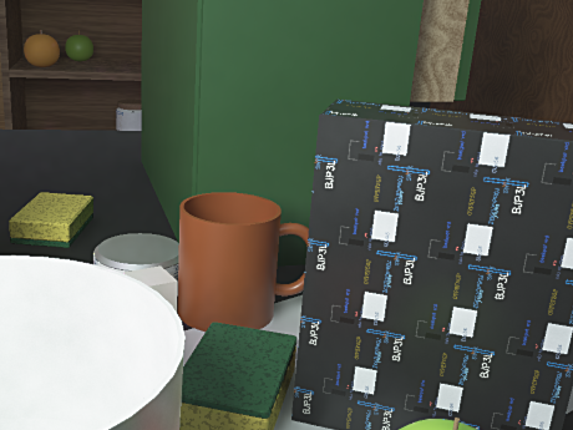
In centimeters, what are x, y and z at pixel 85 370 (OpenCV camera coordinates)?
(-12.5, 9.7, 43.7)

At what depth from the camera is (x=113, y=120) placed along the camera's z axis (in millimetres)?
1958

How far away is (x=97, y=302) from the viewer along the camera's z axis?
1.378 feet

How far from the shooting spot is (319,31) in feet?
2.177

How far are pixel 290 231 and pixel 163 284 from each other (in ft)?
0.376

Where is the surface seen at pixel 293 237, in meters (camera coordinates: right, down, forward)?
(0.006, 0.023, 0.726)

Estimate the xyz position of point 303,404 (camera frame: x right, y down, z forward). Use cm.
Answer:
(1.1, 12.5, 47.6)

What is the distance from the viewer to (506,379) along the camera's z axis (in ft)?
1.436

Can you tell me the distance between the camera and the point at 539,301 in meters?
0.418

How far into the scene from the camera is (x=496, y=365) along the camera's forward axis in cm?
43.6

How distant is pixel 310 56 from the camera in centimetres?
66.9

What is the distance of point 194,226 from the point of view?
565mm

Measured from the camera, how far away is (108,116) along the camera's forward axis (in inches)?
76.85
